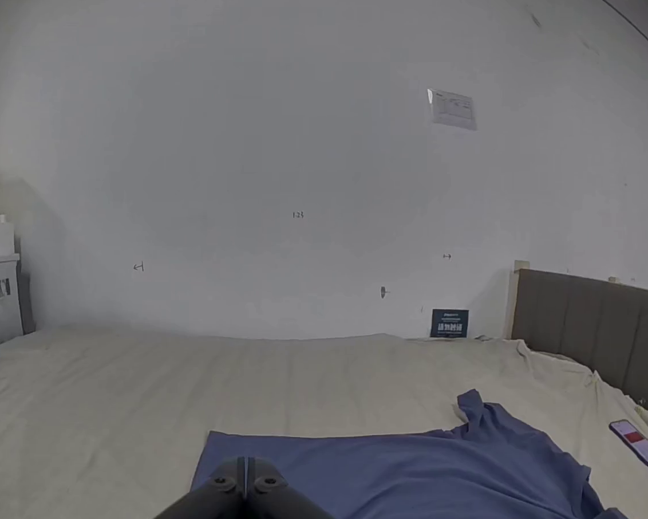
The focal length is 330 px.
Query: What's the camera's distance to pixel <237, 374>? Answer in m. Just the number.
Result: 0.753
Query: pixel <64, 351> further from lens than pixel <283, 247>
(Y/N)
Result: N.
Query: Work out how much farther pixel <518, 191> lies from the camera than pixel <338, 517> does. Answer in m. Just the number.
Result: 1.034
Query: How far is pixel <101, 181> from me, looking through this camera? Answer in m. Just the number.
Result: 1.130
Query: Compute the depth of pixel <48, 464> in camera coordinates. Answer in m. Just the number.
Result: 0.285
Query: how far is it pixel <64, 351> to pixel <48, 464>
Answer in m. Just the number.
Result: 0.625
